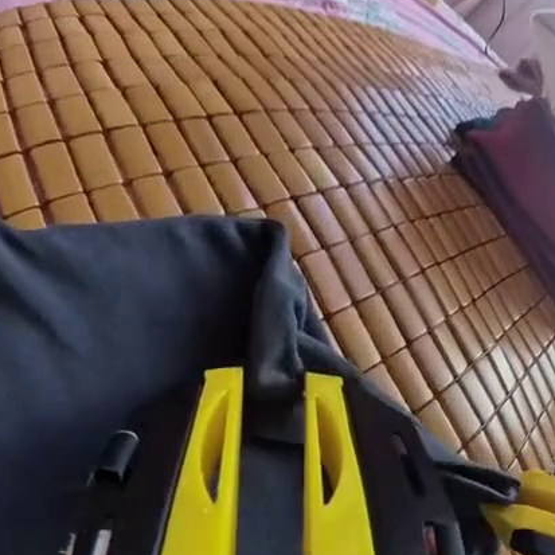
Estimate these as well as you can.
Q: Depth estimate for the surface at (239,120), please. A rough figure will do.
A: It's about 30 cm away.
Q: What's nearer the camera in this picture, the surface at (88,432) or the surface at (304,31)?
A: The surface at (88,432) sits closer.
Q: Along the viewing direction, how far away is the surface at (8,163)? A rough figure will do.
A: 20 cm.
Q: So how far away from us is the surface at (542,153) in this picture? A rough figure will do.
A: The depth is 38 cm.
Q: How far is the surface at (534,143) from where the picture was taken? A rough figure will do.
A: Close to 38 cm.
